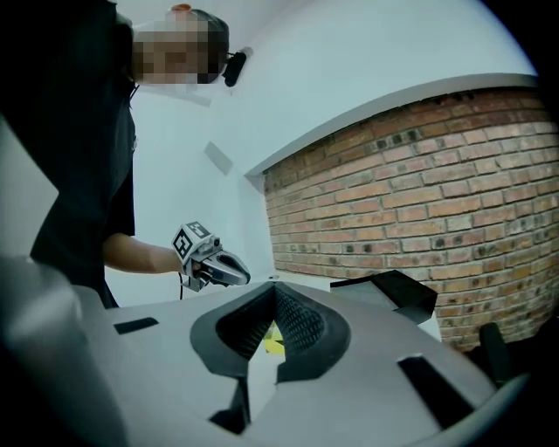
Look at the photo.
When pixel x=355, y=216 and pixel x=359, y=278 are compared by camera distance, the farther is pixel x=355, y=216.
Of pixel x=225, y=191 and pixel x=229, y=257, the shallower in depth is pixel x=229, y=257.
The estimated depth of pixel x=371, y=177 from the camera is 46.8 centimeters.
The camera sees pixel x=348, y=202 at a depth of 54.9 centimeters.
